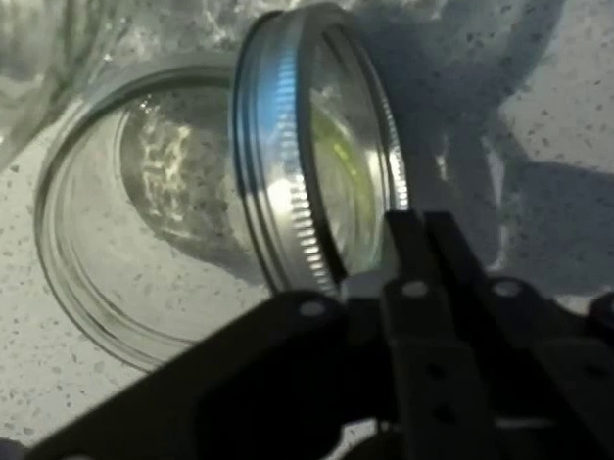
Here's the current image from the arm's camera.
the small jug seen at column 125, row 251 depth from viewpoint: 0.242 metres
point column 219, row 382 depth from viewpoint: 0.102 metres
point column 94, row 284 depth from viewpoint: 0.245 metres
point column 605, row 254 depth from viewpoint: 0.258 metres
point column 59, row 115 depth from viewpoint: 0.222 metres
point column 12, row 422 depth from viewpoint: 0.266 metres
